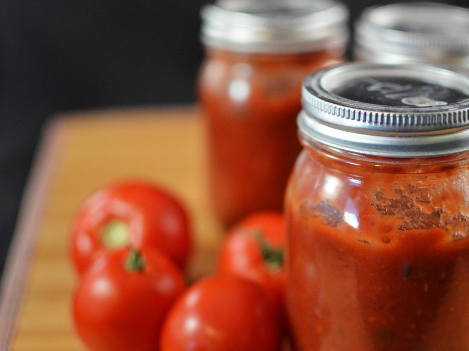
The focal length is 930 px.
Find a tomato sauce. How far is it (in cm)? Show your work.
Location: (254, 125)
Endpoints: (232, 223), (267, 55)
Apparent span = √((267 − 232)² + (223 − 55)²) = 172 px
Actual span ≈ 8.7 cm
Depth = focal length × actual span ÷ apparent span = 930 × 8.7 ÷ 172 = 47.0 cm
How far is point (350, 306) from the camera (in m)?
0.362
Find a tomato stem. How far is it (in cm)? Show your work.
Location: (270, 253)
Endpoints: (256, 234), (281, 267)
Apparent span = √((281 − 256)² + (267 − 234)²) = 41 px
Actual span ≈ 2.0 cm
Depth = focal length × actual span ÷ apparent span = 930 × 2.0 ÷ 41 = 45.4 cm
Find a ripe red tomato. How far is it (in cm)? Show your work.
Location: (130, 223)
Endpoints: (72, 227), (188, 220)
Apparent span = √((188 − 72)² + (227 − 220)²) = 116 px
Actual span ≈ 5.7 cm
Depth = focal length × actual span ÷ apparent span = 930 × 5.7 ÷ 116 = 45.7 cm
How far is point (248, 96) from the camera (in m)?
0.462
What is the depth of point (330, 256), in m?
0.362
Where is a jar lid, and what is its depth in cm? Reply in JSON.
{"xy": [398, 109], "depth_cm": 34.2}
